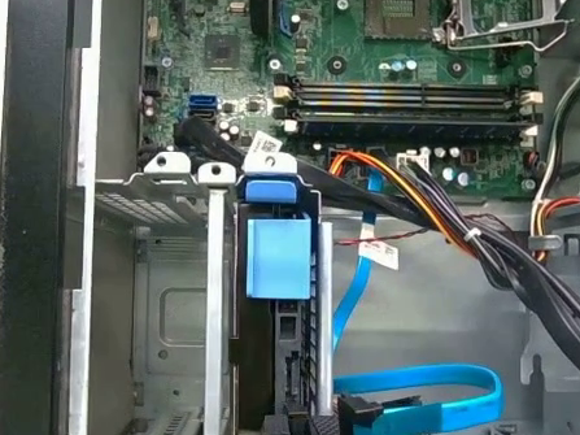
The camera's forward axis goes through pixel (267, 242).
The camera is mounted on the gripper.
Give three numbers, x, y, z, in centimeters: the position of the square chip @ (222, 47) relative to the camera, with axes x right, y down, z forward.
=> -2.8, -12.1, 31.8
